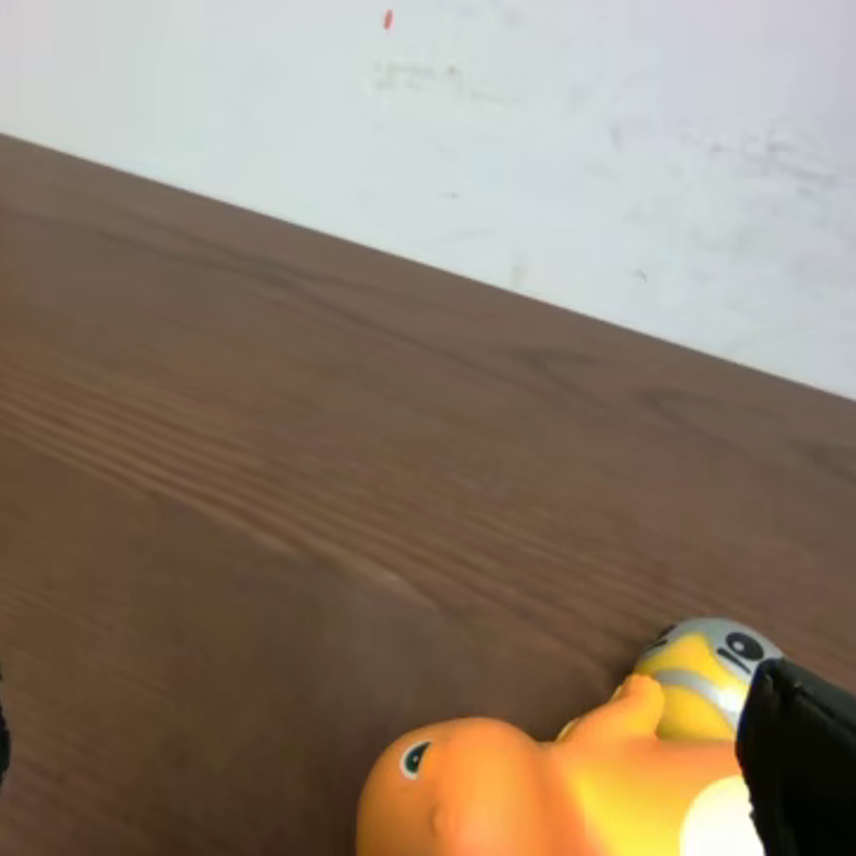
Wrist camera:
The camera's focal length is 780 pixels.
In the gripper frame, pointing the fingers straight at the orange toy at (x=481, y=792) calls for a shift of 3.1 cm to the right and 9.8 cm down.
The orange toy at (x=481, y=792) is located 12.2 cm from the end effector's fingertips.
